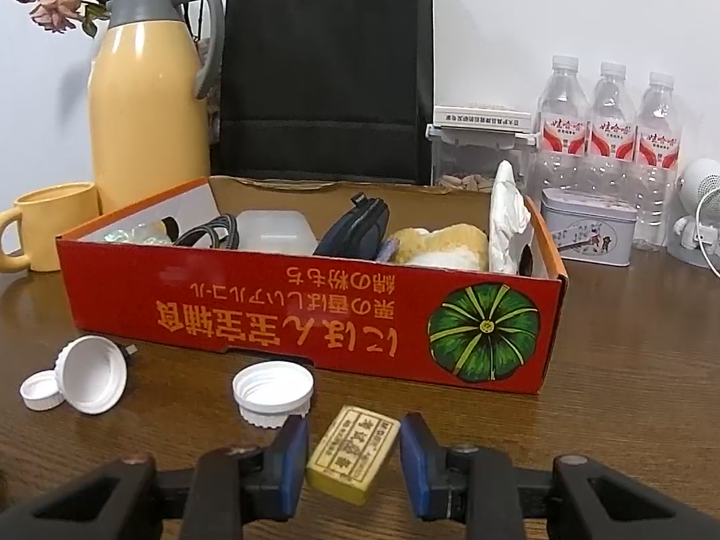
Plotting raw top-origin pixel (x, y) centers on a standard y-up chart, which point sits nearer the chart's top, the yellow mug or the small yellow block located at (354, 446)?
The small yellow block.

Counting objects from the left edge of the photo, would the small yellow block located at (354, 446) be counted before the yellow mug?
No.

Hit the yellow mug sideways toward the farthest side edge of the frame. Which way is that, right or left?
Right.

